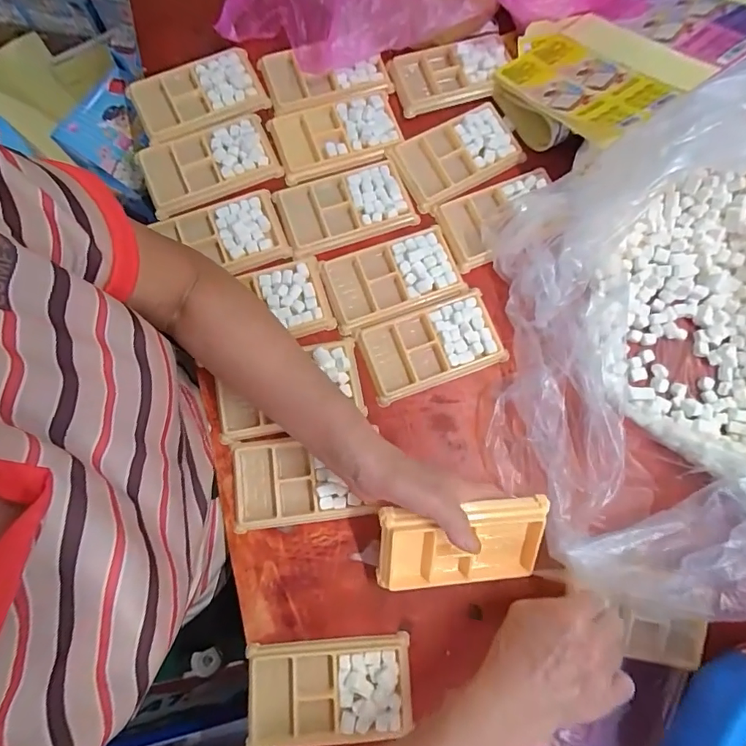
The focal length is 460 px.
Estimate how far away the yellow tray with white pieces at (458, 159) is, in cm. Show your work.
Opposite edges: (404, 184), (506, 127)
True span ≈ 12.7 cm
Span in pixels = √((506 − 404)² + (184 − 127)²) = 117 px
Depth = focal length × true span ÷ span in pixels = 460 × 12.7 ÷ 117 = 49.9 cm
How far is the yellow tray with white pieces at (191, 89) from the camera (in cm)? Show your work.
Opposite edges: (137, 115), (256, 74)
True span ≈ 13.9 cm
Span in pixels = √((256 − 137)² + (115 − 74)²) = 126 px
Depth = focal length × true span ÷ span in pixels = 460 × 13.9 ÷ 126 = 50.7 cm
